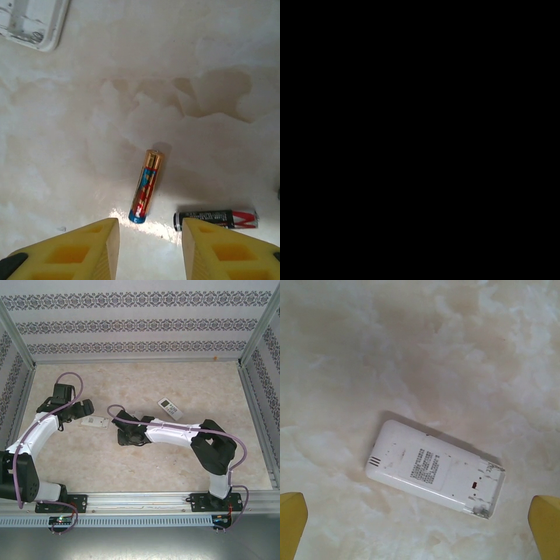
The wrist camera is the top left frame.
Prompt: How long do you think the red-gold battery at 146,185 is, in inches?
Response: Estimated 1.7 inches.

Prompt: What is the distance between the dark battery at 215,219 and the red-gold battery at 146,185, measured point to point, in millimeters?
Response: About 40 millimeters.

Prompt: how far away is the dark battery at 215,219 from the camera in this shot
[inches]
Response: Roughly 4.7 inches from the viewpoint.

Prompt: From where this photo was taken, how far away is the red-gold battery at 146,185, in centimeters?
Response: It's about 12.7 centimeters away.

